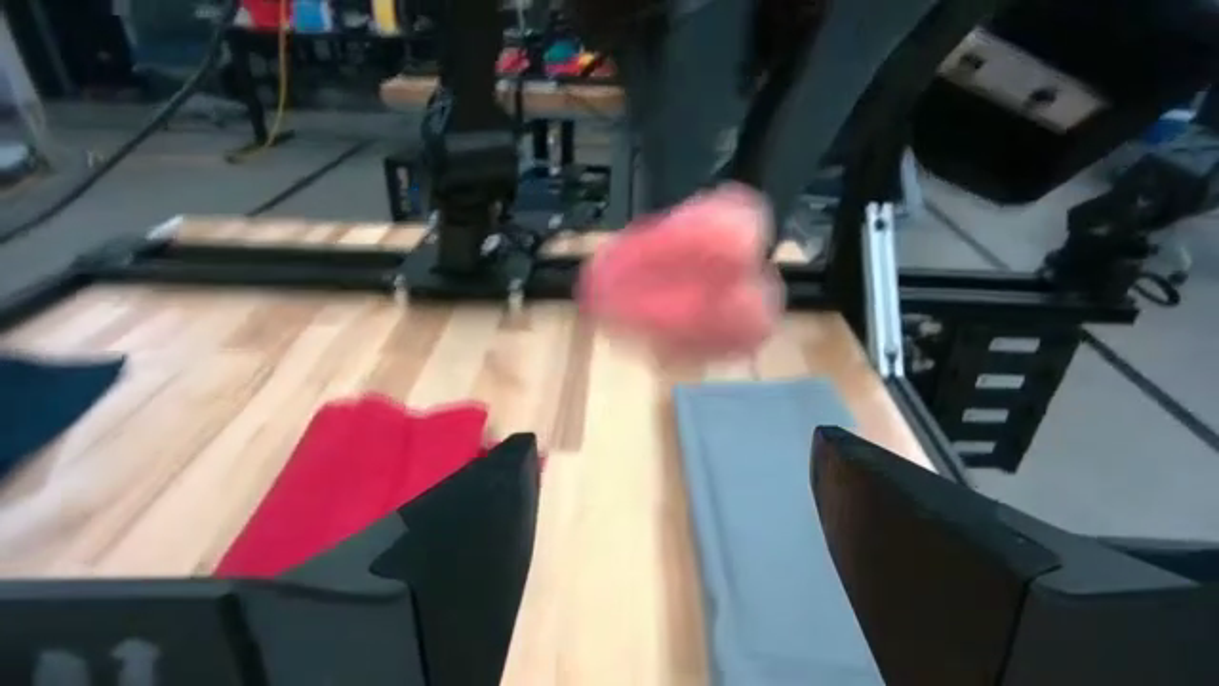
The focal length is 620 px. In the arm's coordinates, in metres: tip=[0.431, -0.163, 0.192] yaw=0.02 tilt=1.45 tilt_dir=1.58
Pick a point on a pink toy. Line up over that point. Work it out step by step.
Pink toy: pixel (679, 282)
Going straight down, the gripper lands at: (672, 456)
Gap right in the picture ≈ -0.003 m
Gap up in the picture ≈ -0.003 m
Picture right, in the arm's axes = (cos(yaw), sin(yaw)) = (cos(0.02), sin(0.02)) = (1.000, 0.020)
Picture up, in the arm's axes = (-sin(yaw), cos(yaw)) = (-0.020, 1.000)
Move = gap right × picture right + gap up × picture up = -0.003 × (1.000, 0.020) + (-0.003) × (-0.020, 1.000) = (-0.003, -0.003) m
Goal = tip + move = (0.431, -0.163) + (-0.003, -0.003) = (0.428, -0.166) m
Distance to move = √((-0.003)² + (-0.003)²) = 0.004 m
Lined up before the move (within 0.02 m)? 0.004 < 0.02, so yes
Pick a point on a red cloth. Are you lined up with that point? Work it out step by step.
Red cloth: pixel (378, 450)
Going straight down, the gripper lands at: (672, 456)
Gap right in the picture ≈ -0.148 m
Gap up in the picture ≈ 0.223 m
Picture right, in the arm's axes = (cos(yaw), sin(yaw)) = (cos(0.02), sin(0.02)) = (1.000, 0.020)
Picture up, in the arm's axes = (-sin(yaw), cos(yaw)) = (-0.020, 1.000)
Move = gap right × picture right + gap up × picture up = -0.148 × (1.000, 0.020) + 0.223 × (-0.020, 1.000) = (-0.152, 0.220) m
Goal = tip + move = (0.431, -0.163) + (-0.152, 0.220) = (0.279, 0.057) m
Distance to move = √((-0.152)² + 0.220²) = 0.267 m
Lined up (within 0.02 m)? 0.267 ≥ 0.02, so no
